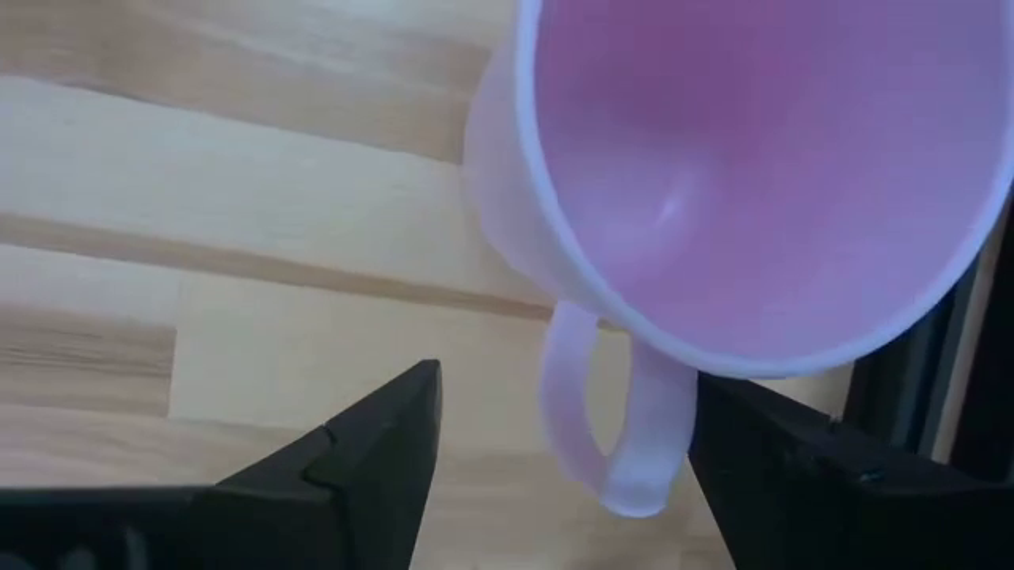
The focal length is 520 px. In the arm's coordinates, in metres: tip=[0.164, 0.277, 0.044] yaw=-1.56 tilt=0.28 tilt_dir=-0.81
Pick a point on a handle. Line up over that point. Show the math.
Handle: pixel (628, 477)
Where the gripper would land: (504, 316)
Gap right in the image ≈ 0.009 m
Gap up in the image ≈ -0.015 m
Image right, in the arm's axes = (cos(yaw), sin(yaw)) = (cos(-1.56), sin(-1.56)) = (0.011, -1.000)
Image up, in the arm's axes = (-sin(yaw), cos(yaw)) = (1.000, 0.011)
Move = gap right · image right + gap up · image up = 0.009 · (0.011, -1.000) + (-0.015) · (1.000, 0.011) = (-0.015, -0.009) m
Target = tip + move = (0.164, 0.277) + (-0.015, -0.009) = (0.149, 0.268) m
Length of the move = √((-0.015)² + (-0.009)²) = 0.017 m
Lined up before moving (within 0.02 m)? 0.017 < 0.02, so yes
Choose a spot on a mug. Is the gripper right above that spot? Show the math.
Mug: pixel (740, 157)
Where the gripper would land: (504, 316)
Gap right in the image ≈ 0.067 m
Gap up in the image ≈ 0.049 m
Image right, in the arm's axes = (cos(yaw), sin(yaw)) = (cos(-1.56), sin(-1.56)) = (0.011, -1.000)
Image up, in the arm's axes = (-sin(yaw), cos(yaw)) = (1.000, 0.011)
Move = gap right · image right + gap up · image up = 0.067 · (0.011, -1.000) + 0.049 · (1.000, 0.011) = (0.050, -0.066) m
Target = tip + move = (0.164, 0.277) + (0.050, -0.066) = (0.214, 0.211) m
Length of the move = √(0.050² + (-0.066)²) = 0.083 m
Lined up (within 0.02 m)? 0.083 ≥ 0.02, so no
